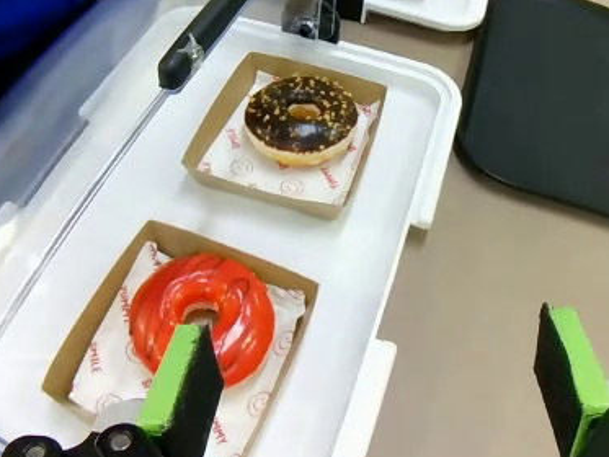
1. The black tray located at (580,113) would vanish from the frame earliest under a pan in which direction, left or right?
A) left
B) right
A
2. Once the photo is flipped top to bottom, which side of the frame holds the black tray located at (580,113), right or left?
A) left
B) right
B
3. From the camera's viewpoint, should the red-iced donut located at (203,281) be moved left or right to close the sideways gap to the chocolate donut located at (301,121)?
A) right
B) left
A
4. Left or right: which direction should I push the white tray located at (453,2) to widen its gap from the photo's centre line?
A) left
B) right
B
